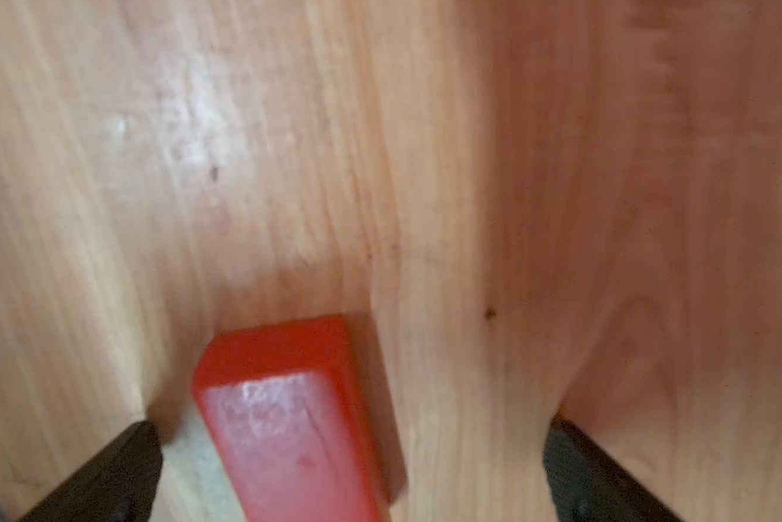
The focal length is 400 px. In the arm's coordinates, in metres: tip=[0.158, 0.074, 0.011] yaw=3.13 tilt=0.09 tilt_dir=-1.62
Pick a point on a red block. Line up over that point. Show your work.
Red block: pixel (277, 396)
Going straight down, the gripper lands at: (348, 441)
Error right in the picture ≈ -0.013 m
Error up in the picture ≈ 0.026 m
Picture right, in the arm's axes = (cos(yaw), sin(yaw)) = (cos(3.13), sin(3.13)) = (-1.000, 0.012)
Picture up, in the arm's axes = (-sin(yaw), cos(yaw)) = (-0.012, -1.000)
Move = error right × picture right + error up × picture up = -0.013 × (-1.000, 0.012) + 0.026 × (-0.012, -1.000) = (0.013, -0.026) m
Target = tip + move = (0.158, 0.074) + (0.013, -0.026) = (0.171, 0.048) m
Length of the move = √(0.013² + (-0.026)²) = 0.029 m
Lined up before the move (within 0.02 m)? 0.029 ≥ 0.02, so no
